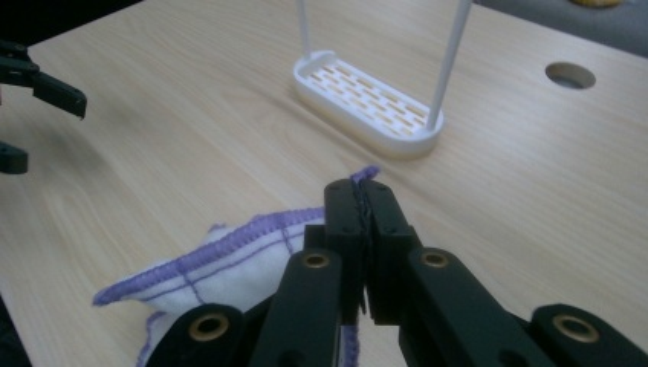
I need to know: is point column 271, row 152 nearer the camera than point column 421, row 60 is? (yes/no) -> Yes.
what is distance of point column 216, row 158 to the camera
In cm, please. Roughly is fine. Tell me briefly. -> Maybe 31 centimeters.
Which is closer to the camera if you compare point column 312, row 152 and point column 359, row 71? Tell me briefly. -> Going with point column 312, row 152.
How far apart, point to point, are point column 421, row 60 and point column 359, row 71? In cm, please. Roughly is fine. Answer in a sentence. -> It's about 9 centimeters.
Measure point column 340, row 198 to point column 271, row 152, straight line. In cm, please. Roughly is fine. Answer in a sentence. -> My estimate is 22 centimeters.
Which of point column 340, row 198 and point column 159, row 113 is at the greater distance from the camera? Answer in a sentence. -> It would be point column 159, row 113.
how far apart point column 216, row 158 and point column 312, row 152
In cm, please. Roughly is fine. Answer in a sentence. -> The distance is about 9 centimeters.
